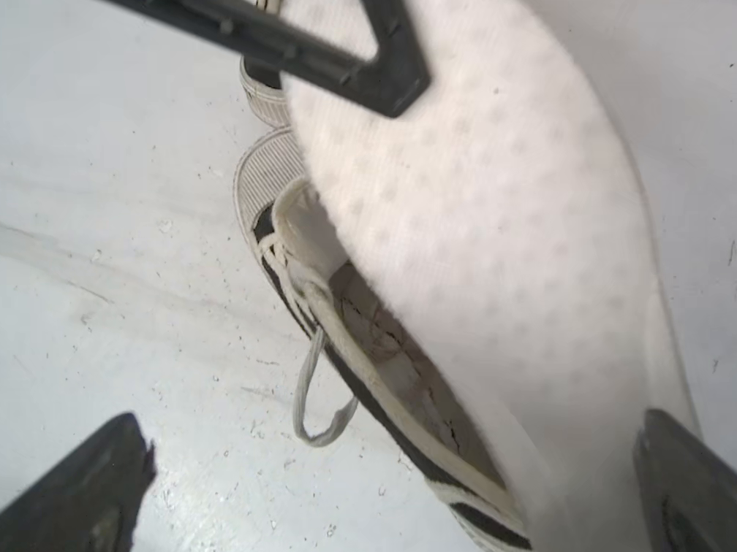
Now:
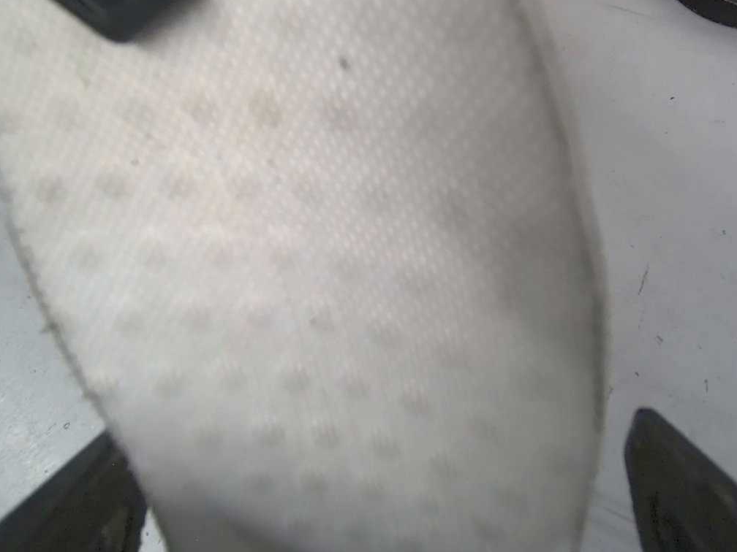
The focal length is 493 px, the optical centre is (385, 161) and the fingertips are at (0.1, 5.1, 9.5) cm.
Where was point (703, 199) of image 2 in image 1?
out of view
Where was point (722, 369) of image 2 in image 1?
out of view
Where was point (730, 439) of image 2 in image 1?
out of view
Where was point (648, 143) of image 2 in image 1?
[713, 115]
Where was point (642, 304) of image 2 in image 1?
[734, 274]
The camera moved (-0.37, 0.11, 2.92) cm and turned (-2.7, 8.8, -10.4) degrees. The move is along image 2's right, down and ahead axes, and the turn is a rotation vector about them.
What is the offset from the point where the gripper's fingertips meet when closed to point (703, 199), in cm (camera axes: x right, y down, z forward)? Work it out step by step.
In image 1: out of view, so can't triangulate
Depth by eye ~ 28.8 cm
Right of the camera ~ 18.7 cm
Down from the camera ~ 2.1 cm
Offset = (right, down, depth) - fingertips = (18.7, 2.1, 28.8) - (0.1, 5.1, 9.5) = (18.6, -3.0, 19.3) cm
Would closing now pinch that exact spot? no
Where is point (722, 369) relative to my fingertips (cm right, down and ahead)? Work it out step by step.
In image 1: out of view, so can't triangulate
Depth by eye ~ 25.0 cm
Right of the camera ~ 17.2 cm
Down from the camera ~ 9.9 cm
Offset = (right, down, depth) - fingertips = (17.2, 9.9, 25.0) - (0.1, 5.1, 9.5) = (17.1, 4.8, 15.5) cm
Would closing now pinch that exact spot? no
